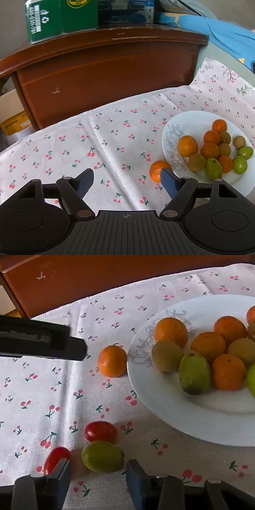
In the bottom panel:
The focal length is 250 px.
1. In the real world, how wide is the loose orange at pixel [111, 361]? Say it as you would aloud.
Three centimetres
2. camera to the loose orange at pixel [111, 361] distance pls
Say it as you would aloud.
Twenty-three centimetres
3. How far back from the lens is the white plate at pixel [231, 423]? Say it as you would aloud.
Fifteen centimetres
4. Let me know the depth of the green fruit at pixel [102, 456]. Say it as you would aloud.
Seventeen centimetres
